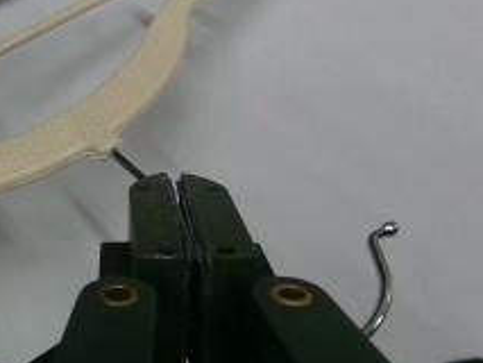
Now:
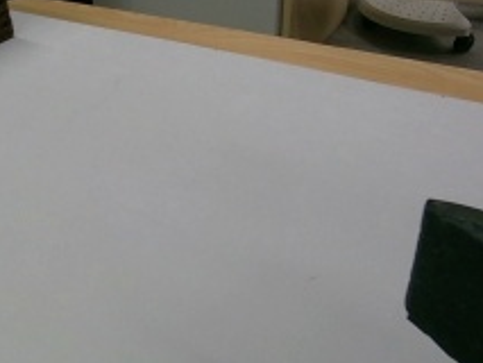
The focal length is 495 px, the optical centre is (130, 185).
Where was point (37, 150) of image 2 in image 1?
[108, 35]
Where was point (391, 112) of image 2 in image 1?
out of view
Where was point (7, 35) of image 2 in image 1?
out of view
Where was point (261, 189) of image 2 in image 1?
out of view
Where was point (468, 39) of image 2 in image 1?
out of view
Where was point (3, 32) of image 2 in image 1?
out of view
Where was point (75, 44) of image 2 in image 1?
out of view
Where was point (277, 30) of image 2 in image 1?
out of view
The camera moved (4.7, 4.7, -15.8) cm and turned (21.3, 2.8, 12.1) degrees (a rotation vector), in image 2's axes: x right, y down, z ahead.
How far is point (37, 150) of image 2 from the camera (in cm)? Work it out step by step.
Match in image 1: (108, 35)
Lens distortion: small
With the camera's turn undone = (108, 35) rotated by (-21.3, -2.8, -12.1) degrees = (74, 232)
Parallax in y = 232 − 150 = 82 px
Pixels from centre = 232 − 185 = 47 px
Depth = (focal length × move down − pixels from centre × move ahead) / parallax = (495 × 4.7 − 47 × (-15.8)) / 82 = (2326.5 − (-742.6)) / 82 = 3069.1 / 82 = 37.4 cm
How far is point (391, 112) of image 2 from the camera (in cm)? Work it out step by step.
Match in image 1: out of view, so can't triangulate
Estimated depth ≈ 36.3 cm
